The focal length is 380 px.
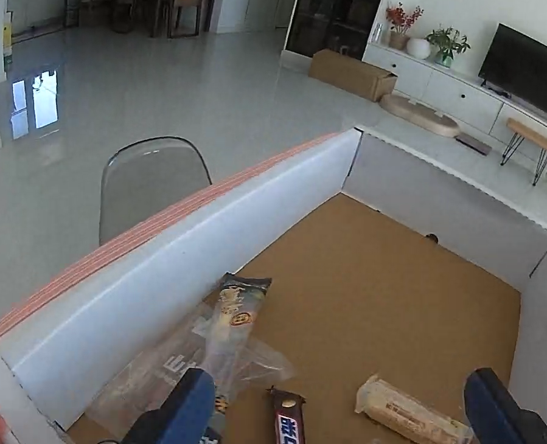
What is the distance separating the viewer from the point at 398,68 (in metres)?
2.694

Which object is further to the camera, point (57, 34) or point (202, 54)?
point (57, 34)

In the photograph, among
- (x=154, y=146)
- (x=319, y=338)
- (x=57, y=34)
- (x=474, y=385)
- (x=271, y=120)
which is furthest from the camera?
(x=57, y=34)

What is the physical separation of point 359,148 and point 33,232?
119.7cm

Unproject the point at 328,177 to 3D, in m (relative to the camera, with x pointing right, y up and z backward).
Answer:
(0.067, 0.056, -0.461)

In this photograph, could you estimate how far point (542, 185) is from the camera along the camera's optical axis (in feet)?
6.995

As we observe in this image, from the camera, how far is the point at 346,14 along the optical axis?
9.179ft

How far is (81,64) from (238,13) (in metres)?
1.982

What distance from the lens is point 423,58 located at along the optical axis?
2.593 m

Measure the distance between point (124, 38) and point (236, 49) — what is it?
125.2cm

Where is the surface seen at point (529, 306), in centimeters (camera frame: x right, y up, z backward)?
(29.0, -9.1, -34.8)

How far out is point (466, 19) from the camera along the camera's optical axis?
2.331 m

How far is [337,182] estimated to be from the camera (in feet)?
1.620

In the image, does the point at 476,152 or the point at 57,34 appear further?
the point at 57,34

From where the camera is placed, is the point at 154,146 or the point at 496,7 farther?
the point at 496,7

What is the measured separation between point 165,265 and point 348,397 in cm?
17.5

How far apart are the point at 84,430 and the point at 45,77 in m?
3.017

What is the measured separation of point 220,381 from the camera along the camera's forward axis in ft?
0.826

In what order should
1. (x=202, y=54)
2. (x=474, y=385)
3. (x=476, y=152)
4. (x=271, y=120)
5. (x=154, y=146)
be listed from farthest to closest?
(x=202, y=54), (x=476, y=152), (x=271, y=120), (x=154, y=146), (x=474, y=385)

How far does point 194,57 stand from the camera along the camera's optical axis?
2.964 m

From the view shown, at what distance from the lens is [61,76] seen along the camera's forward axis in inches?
94.65

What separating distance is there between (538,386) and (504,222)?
24.4 cm

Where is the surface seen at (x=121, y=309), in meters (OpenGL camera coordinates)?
(-0.106, -0.056, -0.238)
